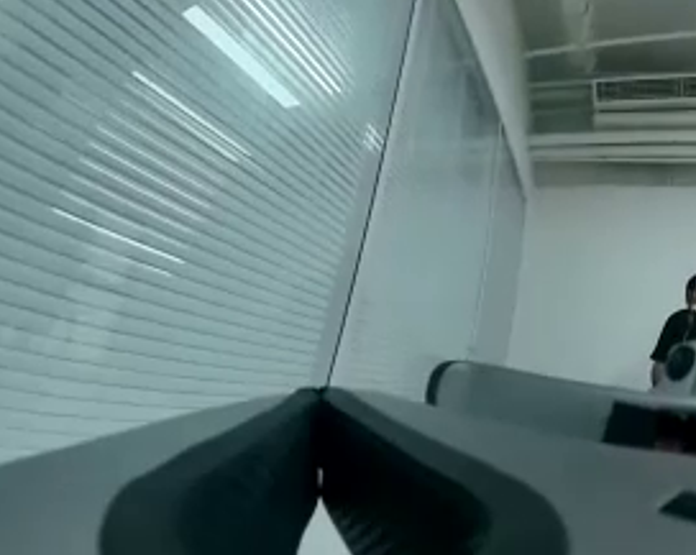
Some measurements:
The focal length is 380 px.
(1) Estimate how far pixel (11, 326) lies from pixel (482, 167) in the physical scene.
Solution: Roughly 165.2 cm.
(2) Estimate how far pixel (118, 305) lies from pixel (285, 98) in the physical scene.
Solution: Roughly 41.0 cm.
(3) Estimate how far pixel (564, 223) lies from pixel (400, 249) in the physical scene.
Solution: Roughly 214.6 cm.
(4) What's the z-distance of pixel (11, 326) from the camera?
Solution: Roughly 31.4 cm from the viewpoint.
